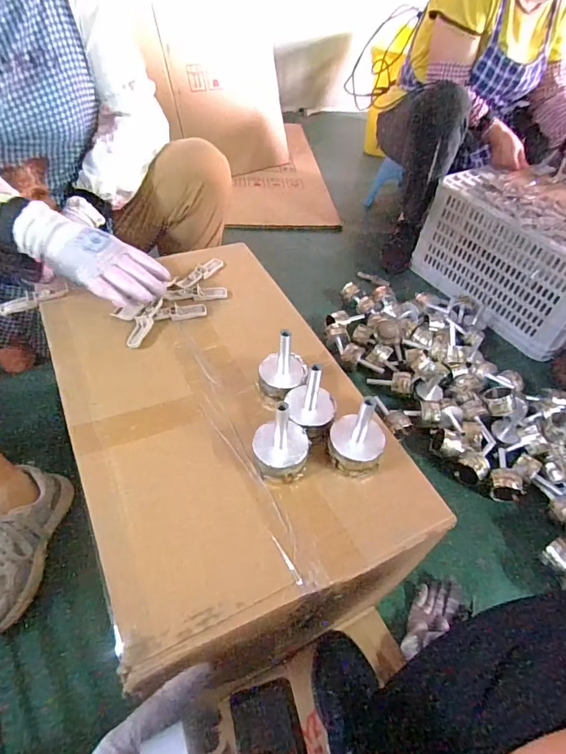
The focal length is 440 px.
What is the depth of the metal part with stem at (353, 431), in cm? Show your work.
Edge pixels: (364, 398), (364, 474)
Real span ≈ 8.4 cm
Apparent span = 474 − 398 = 76 px
Distance from the camera = focal length × real span / apparent span = 440 × 8.4 / 76 = 48.6 cm
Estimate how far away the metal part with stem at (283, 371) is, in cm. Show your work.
Edge pixels: (280, 333), (305, 383)
Real span ≈ 6.9 cm
Apparent span = √((305 − 280)² + (383 − 333)²) = 56 px
Distance from the camera = focal length × real span / apparent span = 440 × 6.9 / 56 = 54.2 cm
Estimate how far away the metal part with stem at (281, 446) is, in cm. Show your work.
Edge pixels: (283, 401), (283, 480)
Real span ≈ 8.5 cm
Apparent span = 480 − 401 = 79 px
Distance from the camera = focal length × real span / apparent span = 440 × 8.5 / 79 = 47.3 cm
